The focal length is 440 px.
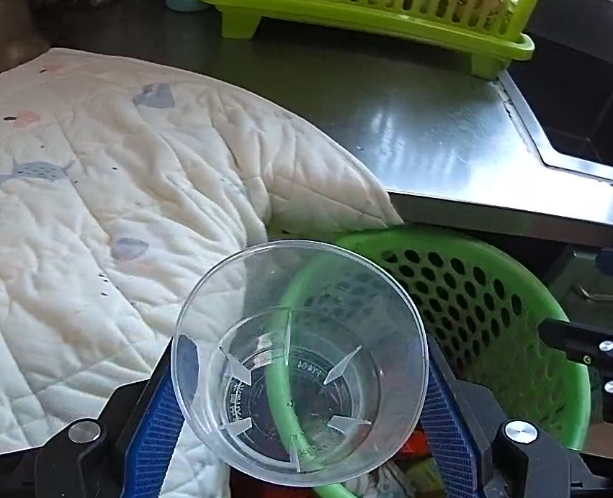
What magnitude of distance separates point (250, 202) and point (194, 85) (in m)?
0.144

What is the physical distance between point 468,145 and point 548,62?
0.492 meters

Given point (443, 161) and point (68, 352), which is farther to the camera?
point (443, 161)

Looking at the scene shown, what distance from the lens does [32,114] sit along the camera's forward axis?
0.325 m

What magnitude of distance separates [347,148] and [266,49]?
0.601 feet

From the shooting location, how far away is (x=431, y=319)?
0.458m

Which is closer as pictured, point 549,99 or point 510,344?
point 510,344

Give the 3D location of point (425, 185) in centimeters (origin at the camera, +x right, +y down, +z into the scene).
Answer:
(9.4, -5.0, 33.9)

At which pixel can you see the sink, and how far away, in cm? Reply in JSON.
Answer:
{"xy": [609, 119], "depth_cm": 72.3}

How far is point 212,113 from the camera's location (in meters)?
0.345

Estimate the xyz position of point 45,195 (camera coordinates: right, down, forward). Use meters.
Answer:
(-0.181, -0.036, 0.269)

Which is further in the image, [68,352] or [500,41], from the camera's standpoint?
[500,41]

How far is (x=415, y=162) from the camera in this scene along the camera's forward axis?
354 millimetres

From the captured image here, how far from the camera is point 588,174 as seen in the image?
38.7cm

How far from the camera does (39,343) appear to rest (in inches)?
8.05

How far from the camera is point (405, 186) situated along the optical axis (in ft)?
1.096

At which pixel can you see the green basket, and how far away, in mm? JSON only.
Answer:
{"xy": [487, 299], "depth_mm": 407}

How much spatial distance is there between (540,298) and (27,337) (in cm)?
39.4

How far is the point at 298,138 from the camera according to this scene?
33.4 centimetres

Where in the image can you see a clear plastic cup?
(300,364)
